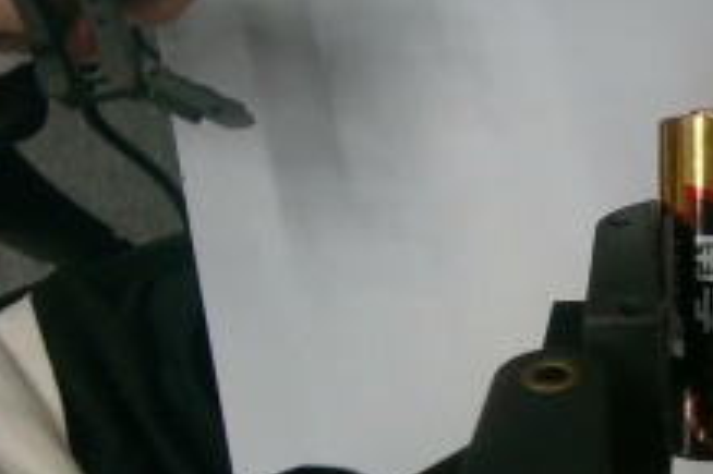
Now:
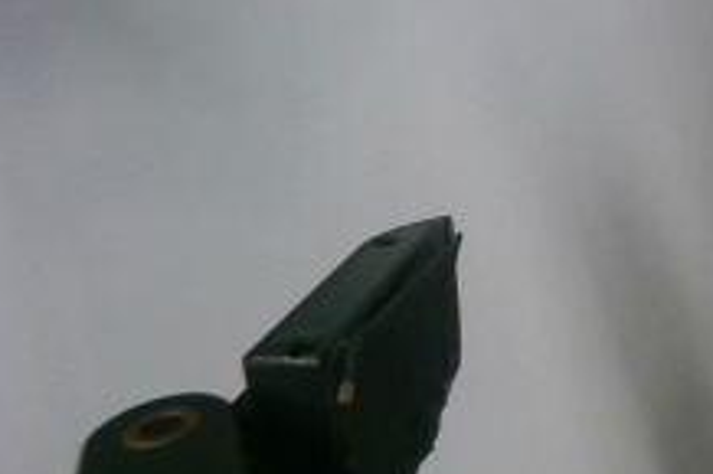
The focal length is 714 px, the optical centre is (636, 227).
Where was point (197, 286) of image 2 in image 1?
[388, 331]
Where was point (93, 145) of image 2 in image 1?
[337, 261]
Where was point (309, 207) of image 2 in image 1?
[442, 294]
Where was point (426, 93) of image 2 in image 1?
[500, 238]
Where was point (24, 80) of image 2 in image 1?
[304, 227]
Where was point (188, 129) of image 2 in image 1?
[383, 254]
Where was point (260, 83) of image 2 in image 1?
[418, 231]
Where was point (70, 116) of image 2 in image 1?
[326, 246]
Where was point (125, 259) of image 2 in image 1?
[354, 318]
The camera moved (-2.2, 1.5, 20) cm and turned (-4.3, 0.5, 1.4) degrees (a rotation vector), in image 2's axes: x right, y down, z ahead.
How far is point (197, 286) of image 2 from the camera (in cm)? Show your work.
Match in image 1: (388, 331)
Lens distortion: small
Corrected for the turn = (388, 331) rotated by (4.3, -0.5, -1.4) degrees = (385, 283)
Parallax in x = 385 - 197 = 188 px
Pixels from centre = 385 - 636 = -251 px
Depth = (focal length * move right - pixels from centre * move ahead) / parallax = (714 * (-2.2) - (-251) * 20) / 188 = (-1570.8 - (-5020)) / 188 = 3449.2 / 188 = 18.3 cm
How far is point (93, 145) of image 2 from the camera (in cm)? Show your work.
Match in image 1: (337, 261)
Lens distortion: small
Corrected for the turn = (337, 261) rotated by (4.3, -0.5, -1.4) degrees = (330, 215)
Parallax in x = 330 - 93 = 237 px
Pixels from centre = 330 - 636 = -306 px
Depth = (focal length * move right - pixels from centre * move ahead) / parallax = (714 * (-2.2) - (-306) * 20) / 237 = (-1570.8 - (-6120)) / 237 = 4549.2 / 237 = 19.2 cm
